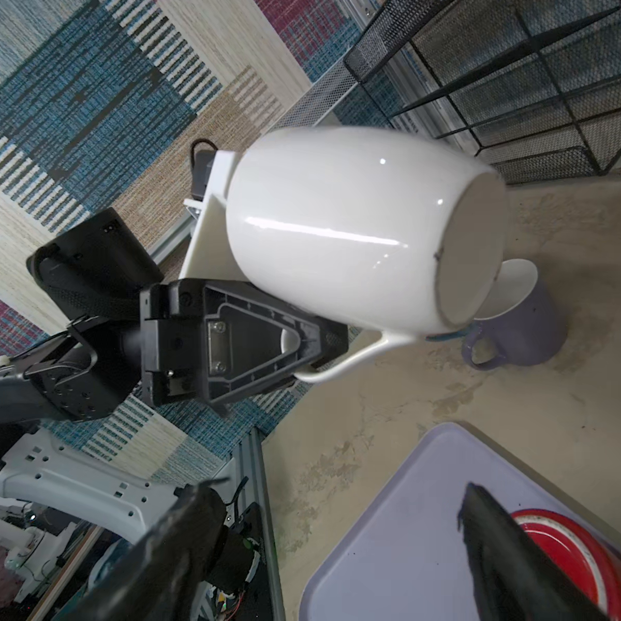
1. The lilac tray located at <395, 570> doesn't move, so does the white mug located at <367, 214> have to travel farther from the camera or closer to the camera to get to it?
farther
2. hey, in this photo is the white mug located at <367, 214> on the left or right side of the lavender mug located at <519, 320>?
left
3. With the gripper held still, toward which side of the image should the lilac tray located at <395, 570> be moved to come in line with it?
left
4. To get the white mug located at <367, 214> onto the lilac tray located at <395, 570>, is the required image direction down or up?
down
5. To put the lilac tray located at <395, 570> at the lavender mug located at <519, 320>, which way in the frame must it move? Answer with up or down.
up
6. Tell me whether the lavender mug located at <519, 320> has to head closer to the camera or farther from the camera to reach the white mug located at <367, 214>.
closer
